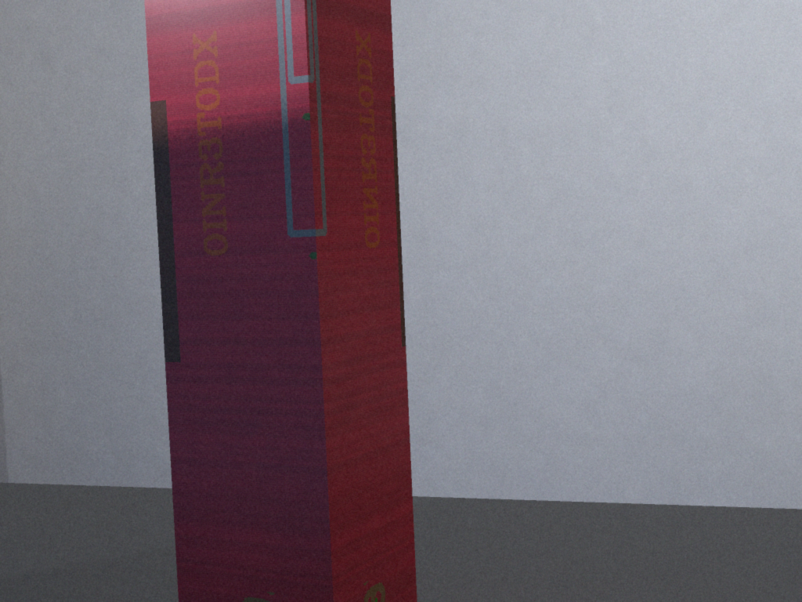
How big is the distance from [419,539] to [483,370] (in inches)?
88.66

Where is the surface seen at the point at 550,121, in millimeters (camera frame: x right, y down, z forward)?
(325, -392, 2597)

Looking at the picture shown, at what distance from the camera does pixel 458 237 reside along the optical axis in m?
2.705

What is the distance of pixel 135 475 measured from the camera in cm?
312.8

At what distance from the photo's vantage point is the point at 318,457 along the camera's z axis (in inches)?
10.48

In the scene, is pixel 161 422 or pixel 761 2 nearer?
pixel 761 2

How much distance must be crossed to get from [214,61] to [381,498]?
110 millimetres

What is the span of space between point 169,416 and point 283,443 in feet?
0.108

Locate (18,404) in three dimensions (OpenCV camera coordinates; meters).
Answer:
(-1.051, 0.283, 3.271)

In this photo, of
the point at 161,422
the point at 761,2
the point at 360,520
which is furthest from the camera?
the point at 161,422

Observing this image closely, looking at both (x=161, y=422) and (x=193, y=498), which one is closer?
(x=193, y=498)

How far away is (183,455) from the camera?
0.285 metres

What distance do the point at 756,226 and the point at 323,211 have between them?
2300 mm

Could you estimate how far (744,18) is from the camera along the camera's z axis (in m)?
2.416

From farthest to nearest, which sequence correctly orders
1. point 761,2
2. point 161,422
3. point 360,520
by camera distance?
point 161,422, point 761,2, point 360,520

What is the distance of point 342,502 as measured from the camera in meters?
0.271

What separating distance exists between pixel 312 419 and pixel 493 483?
8.172 feet

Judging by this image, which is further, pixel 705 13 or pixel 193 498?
pixel 705 13

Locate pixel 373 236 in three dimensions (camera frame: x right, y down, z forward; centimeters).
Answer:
(-0.7, -1.5, 28.4)

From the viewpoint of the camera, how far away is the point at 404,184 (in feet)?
9.023

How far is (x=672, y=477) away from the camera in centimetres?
254.7

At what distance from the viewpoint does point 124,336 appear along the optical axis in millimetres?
3107

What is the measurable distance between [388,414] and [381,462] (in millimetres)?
12
